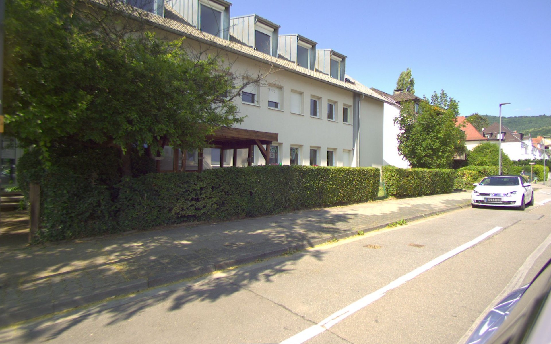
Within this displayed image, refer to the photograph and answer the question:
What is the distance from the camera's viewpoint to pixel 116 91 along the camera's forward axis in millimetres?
5141

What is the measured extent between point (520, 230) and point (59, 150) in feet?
38.9

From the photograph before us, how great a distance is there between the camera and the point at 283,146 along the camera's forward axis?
1571 cm

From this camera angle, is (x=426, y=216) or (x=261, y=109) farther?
(x=261, y=109)

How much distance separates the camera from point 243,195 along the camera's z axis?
8.04 m

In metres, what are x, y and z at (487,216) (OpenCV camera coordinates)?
(7.32, 1.55, 9.69)

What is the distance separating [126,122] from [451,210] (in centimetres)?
1173

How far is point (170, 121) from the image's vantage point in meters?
5.74

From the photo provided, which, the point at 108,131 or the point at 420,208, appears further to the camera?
the point at 420,208

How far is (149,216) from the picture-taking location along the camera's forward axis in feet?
21.1

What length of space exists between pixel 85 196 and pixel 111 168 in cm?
156

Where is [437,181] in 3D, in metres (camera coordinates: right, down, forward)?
(9.75, 0.75, 16.75)

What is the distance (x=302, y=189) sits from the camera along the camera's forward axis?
974 centimetres

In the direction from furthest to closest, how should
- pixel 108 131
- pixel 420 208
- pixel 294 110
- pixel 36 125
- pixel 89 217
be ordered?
1. pixel 294 110
2. pixel 420 208
3. pixel 89 217
4. pixel 108 131
5. pixel 36 125

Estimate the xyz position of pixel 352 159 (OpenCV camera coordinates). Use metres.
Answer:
(5.65, -0.64, 19.97)

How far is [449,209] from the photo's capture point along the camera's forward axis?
36.6ft

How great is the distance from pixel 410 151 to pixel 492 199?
25.4 ft

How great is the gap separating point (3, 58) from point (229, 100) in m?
3.60

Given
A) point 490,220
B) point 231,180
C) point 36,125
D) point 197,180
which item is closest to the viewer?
point 36,125

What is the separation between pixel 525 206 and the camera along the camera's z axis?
1135cm

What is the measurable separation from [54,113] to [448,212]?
11.9 m

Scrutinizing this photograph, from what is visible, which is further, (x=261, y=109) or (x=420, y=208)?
(x=261, y=109)

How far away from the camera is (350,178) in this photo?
11572mm
